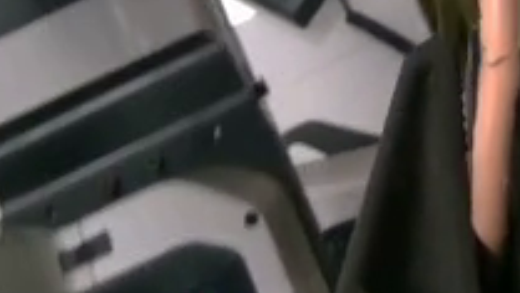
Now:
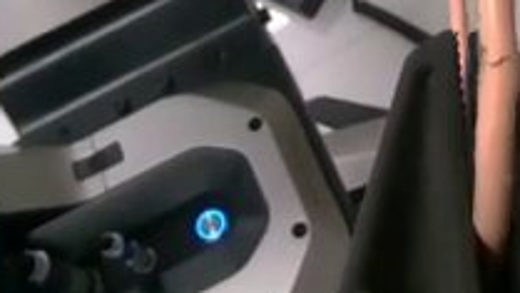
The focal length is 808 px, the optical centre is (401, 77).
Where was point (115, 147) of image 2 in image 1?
[104, 237]
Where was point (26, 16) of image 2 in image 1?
[9, 88]
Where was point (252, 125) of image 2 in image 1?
[248, 220]
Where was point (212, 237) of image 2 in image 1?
out of view
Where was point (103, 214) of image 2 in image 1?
out of view
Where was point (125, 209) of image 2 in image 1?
out of view
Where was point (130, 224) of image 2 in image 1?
out of view
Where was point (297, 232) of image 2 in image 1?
out of view
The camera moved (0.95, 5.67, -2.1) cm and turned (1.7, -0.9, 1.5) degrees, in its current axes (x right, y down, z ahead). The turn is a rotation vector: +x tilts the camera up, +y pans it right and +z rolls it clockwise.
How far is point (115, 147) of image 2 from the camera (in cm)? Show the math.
In image 1: (104, 237)
Lens distortion: small
Without the rotation = (104, 237) rotated by (-1.7, 0.9, -1.5) degrees = (121, 269)
Parallax in y = 269 - 147 = 122 px
Pixels from centre = 269 - 77 = 192 px
Depth = (focal length * move down - pixels from centre * move ahead) / parallax = (808 * 5.67 - 192 * (-2.1)) / 122 = (4581.36 - (-403.2)) / 122 = 4984.56 / 122 = 40.9 cm
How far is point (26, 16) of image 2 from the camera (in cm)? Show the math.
In image 1: (9, 88)
Lens distortion: small
Without the rotation = (9, 88) rotated by (-1.7, 0.9, -1.5) degrees = (25, 122)
Parallax in y = 122 - 16 = 106 px
Pixels from centre = 122 - 77 = 45 px
Depth = (focal length * move down - pixels from centre * move ahead) / parallax = (808 * 5.67 - 45 * (-2.1)) / 106 = (4581.36 - (-94.5)) / 106 = 4675.86 / 106 = 44.1 cm
